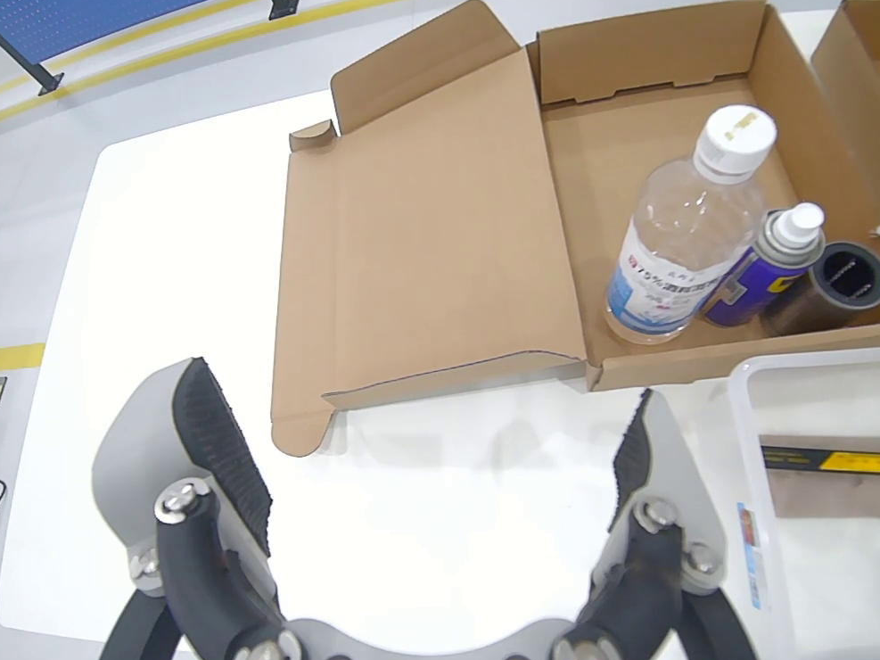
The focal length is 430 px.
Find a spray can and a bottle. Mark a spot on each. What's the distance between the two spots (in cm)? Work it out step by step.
Spray can: at (788, 243), depth: about 24.4 cm
Bottle: at (701, 207), depth: about 21.2 cm
Gap in the image plane: about 7.5 cm
Depth gap = 24.4 - 21.2 = 3.2 cm
Distance = sqrt(gap in the image plane^2 + depth gap^2) = sqrt(7.5^2 + 3.2^2) = 8.2 cm
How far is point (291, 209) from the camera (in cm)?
44.5
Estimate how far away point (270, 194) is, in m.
0.465
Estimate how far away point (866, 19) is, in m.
0.338
